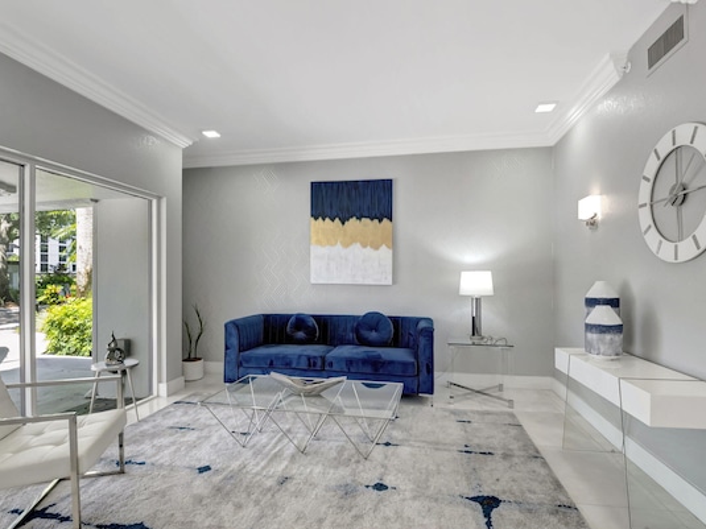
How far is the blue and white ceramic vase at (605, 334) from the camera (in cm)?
270.5
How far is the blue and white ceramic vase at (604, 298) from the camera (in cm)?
291.8
